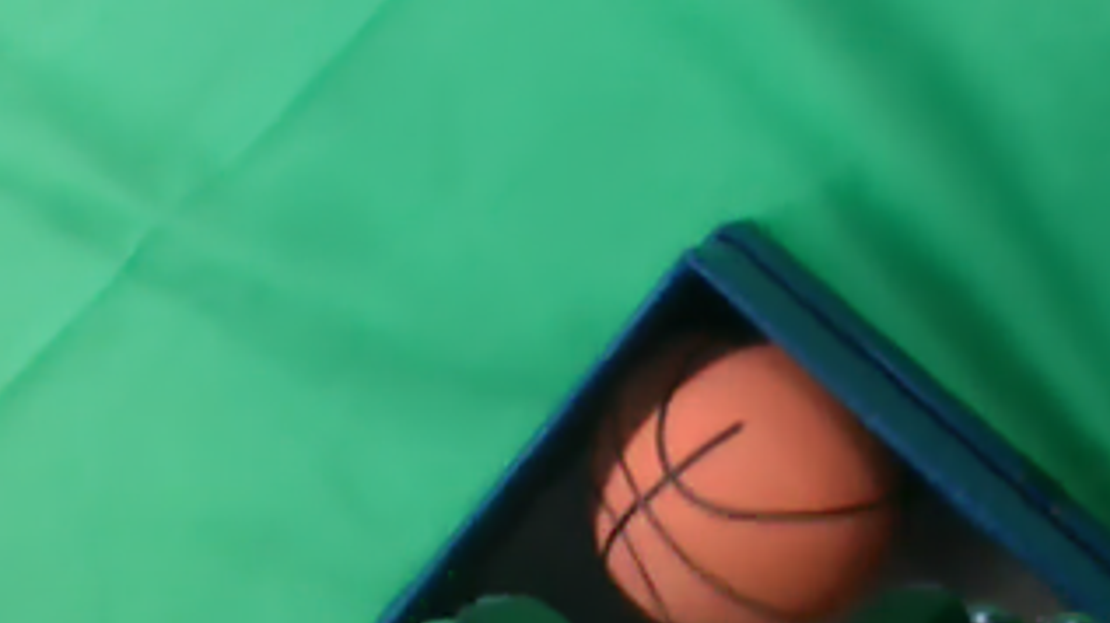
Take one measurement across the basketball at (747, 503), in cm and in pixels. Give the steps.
True size ≈ 5.4 cm
Edges: (615, 576), (869, 436)
Size in the image = √((869 − 615)² + (576 − 436)²) = 290 px
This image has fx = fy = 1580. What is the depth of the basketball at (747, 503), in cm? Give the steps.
Depth = focal length × true size ÷ size in the image = 1580 × 5.4 ÷ 290 = 29.4 cm
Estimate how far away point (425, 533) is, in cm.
35.5
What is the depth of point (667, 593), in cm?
28.7
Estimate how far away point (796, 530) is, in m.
0.28
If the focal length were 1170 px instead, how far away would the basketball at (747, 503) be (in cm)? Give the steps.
Depth = focal length × true size ÷ size in the image = 1170 × 5.4 ÷ 290 = 21.8 cm
